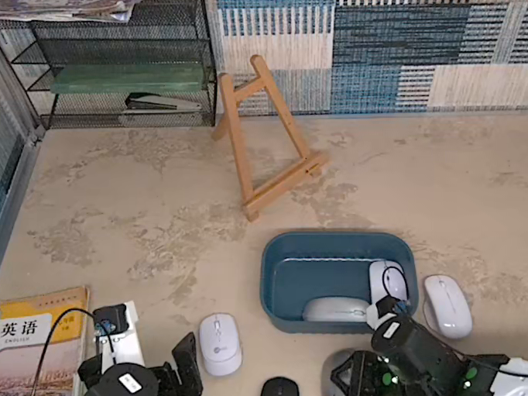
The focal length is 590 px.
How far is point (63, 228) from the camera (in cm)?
106.2
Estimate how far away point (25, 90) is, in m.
1.015
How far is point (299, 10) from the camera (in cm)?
107.5
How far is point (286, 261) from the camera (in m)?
1.005
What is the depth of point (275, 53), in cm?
114.7
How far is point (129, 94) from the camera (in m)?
1.129
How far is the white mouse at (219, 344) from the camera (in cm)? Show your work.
Actual size ≈ 10.0 cm
Opposite edges: (219, 311), (219, 377)
Size in pixels = 377 - 311 = 66 px
Depth = focal length × actual size / size in pixels = 590 × 10.0 / 66 = 89.4 cm
